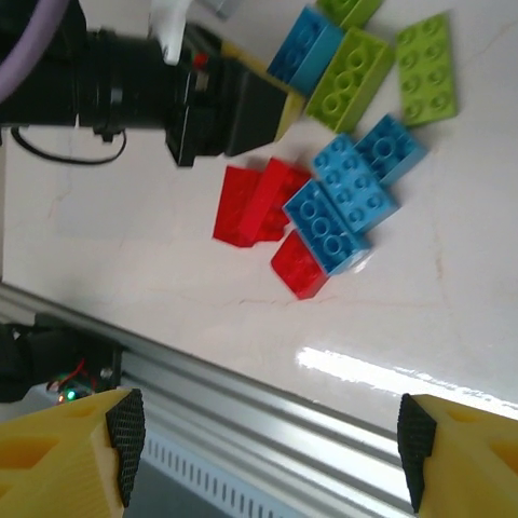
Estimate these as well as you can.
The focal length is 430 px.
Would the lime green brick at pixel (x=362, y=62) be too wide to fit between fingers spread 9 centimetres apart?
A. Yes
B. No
B. No
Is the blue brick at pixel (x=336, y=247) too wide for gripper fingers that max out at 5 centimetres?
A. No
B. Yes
A. No
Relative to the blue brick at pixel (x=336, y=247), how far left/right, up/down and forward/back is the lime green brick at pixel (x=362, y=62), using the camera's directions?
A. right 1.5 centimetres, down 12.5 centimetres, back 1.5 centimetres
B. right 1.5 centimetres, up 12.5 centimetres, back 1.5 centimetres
B. right 1.5 centimetres, up 12.5 centimetres, back 1.5 centimetres
